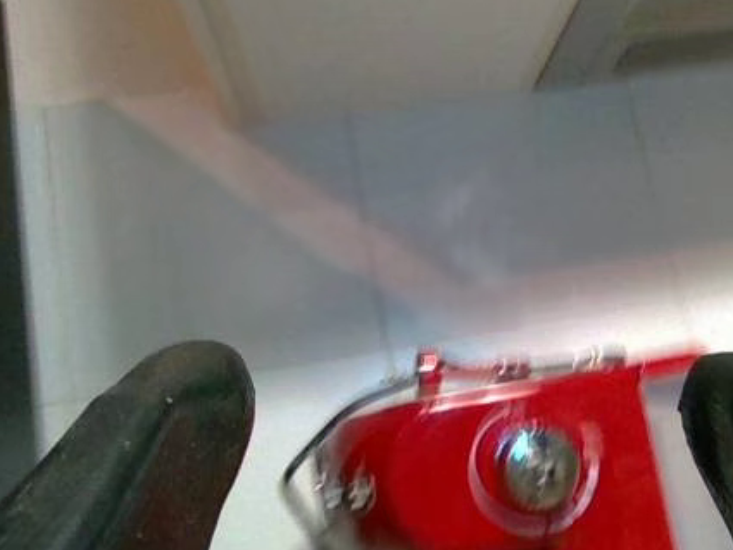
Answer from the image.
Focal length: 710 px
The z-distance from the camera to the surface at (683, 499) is 407 millimetres.
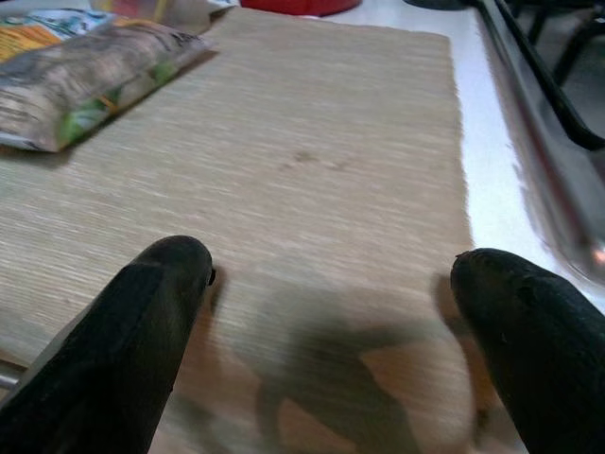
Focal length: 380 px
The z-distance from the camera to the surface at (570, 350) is 60 millimetres.
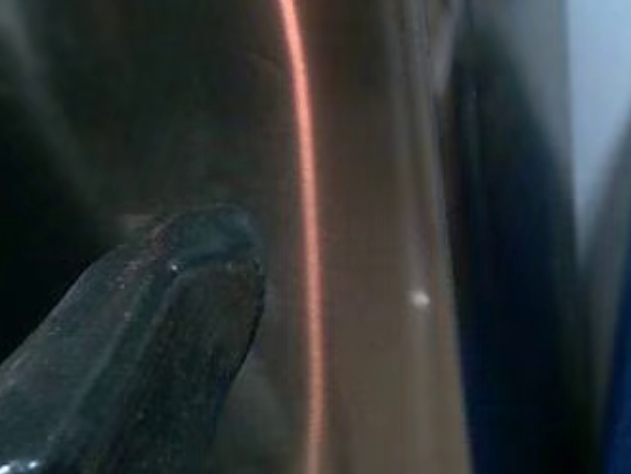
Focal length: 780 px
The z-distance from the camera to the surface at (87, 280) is 81 millimetres.
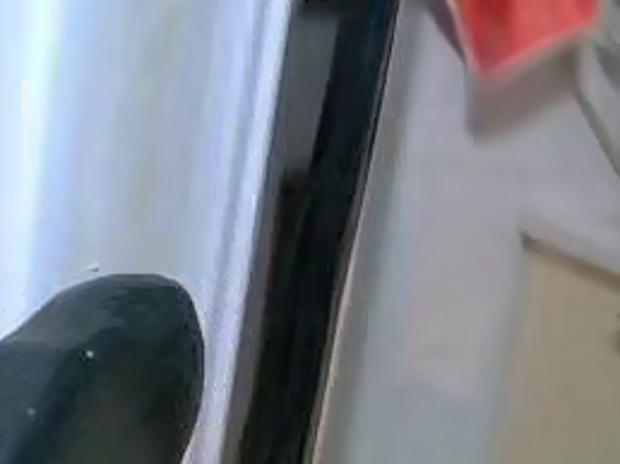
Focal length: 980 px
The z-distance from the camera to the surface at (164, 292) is 101 millimetres.
